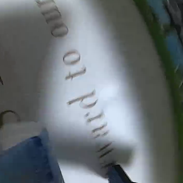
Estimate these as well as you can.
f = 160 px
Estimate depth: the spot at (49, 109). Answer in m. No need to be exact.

~0.09 m

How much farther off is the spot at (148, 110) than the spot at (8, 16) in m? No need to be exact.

~0.02 m

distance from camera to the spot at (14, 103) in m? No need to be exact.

~0.08 m

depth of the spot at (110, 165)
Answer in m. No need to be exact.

~0.10 m

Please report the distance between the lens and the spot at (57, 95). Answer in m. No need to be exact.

~0.09 m

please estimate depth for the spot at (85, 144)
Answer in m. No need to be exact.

~0.09 m

